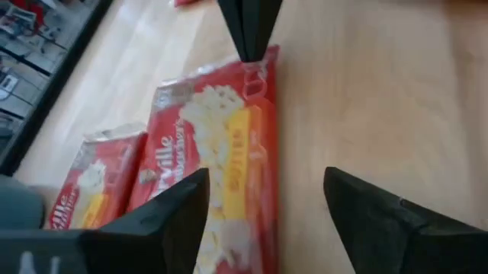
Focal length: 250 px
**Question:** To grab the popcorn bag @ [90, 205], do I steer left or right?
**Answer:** Left.

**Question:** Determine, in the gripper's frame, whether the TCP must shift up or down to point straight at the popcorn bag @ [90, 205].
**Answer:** Down.

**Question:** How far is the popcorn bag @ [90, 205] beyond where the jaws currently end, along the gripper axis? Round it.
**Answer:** ~5 centimeters.

